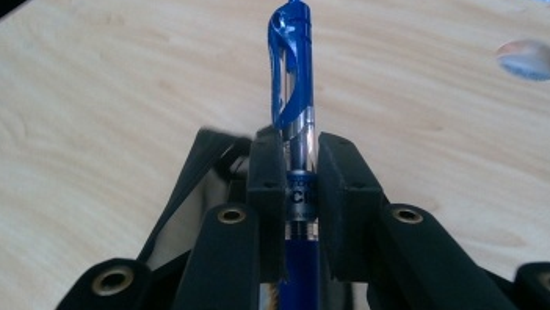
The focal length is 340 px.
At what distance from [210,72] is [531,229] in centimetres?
27.3

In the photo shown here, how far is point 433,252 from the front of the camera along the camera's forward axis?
62mm

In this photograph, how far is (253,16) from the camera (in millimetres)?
358

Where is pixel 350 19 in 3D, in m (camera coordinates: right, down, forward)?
(0.075, -0.136, 0.340)

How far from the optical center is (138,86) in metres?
0.319

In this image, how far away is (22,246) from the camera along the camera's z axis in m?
0.243

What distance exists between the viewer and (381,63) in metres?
0.303

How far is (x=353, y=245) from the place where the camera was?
8.0 cm

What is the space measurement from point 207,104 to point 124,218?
117 mm

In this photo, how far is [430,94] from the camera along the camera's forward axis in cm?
27.9

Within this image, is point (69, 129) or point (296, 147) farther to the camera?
point (69, 129)

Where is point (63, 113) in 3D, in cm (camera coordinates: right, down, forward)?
(-19.8, -3.9, 31.1)

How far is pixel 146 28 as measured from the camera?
1.206 ft

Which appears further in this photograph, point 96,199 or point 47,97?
point 47,97

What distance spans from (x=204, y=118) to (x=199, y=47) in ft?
0.307

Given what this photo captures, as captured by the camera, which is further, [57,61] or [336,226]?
[57,61]

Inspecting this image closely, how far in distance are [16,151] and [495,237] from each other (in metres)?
0.377

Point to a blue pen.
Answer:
(293, 102)
